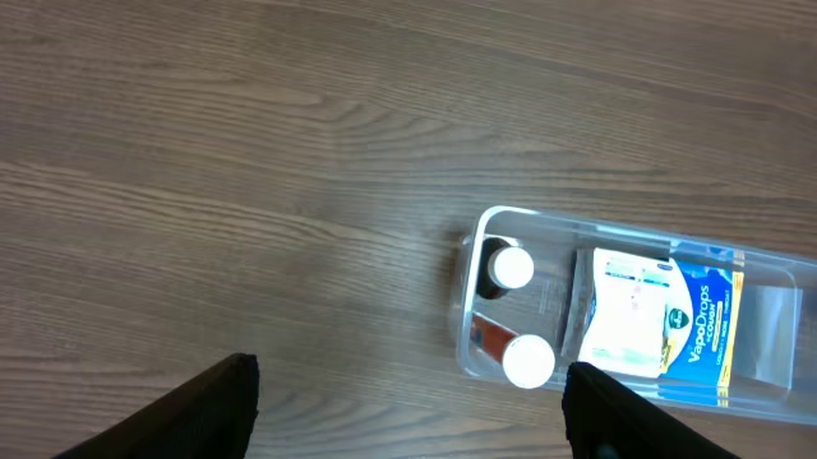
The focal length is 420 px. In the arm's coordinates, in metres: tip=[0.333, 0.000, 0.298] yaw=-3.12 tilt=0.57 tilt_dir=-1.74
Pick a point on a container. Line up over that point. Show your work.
Container: at (770, 393)
Going straight down, the gripper lands at: (370, 298)
Error right in the image ≈ 0.360 m
Error up in the image ≈ -0.082 m
Image right, in the arm's axes = (cos(yaw), sin(yaw)) = (cos(-3.12), sin(-3.12)) = (-1.000, -0.022)
Image up, in the arm's axes = (-sin(yaw), cos(yaw)) = (0.022, -1.000)
Move = error right · image right + error up · image up = 0.360 · (-1.000, -0.022) + (-0.082) · (0.022, -1.000) = (-0.362, 0.074) m
Target = tip + move = (0.333, 0.000) + (-0.362, 0.074) = (-0.029, 0.074) m
Distance to move = √((-0.362)² + 0.074²) = 0.369 m
Lined up to begin with (within 0.02 m)? 0.369 ≥ 0.02, so no
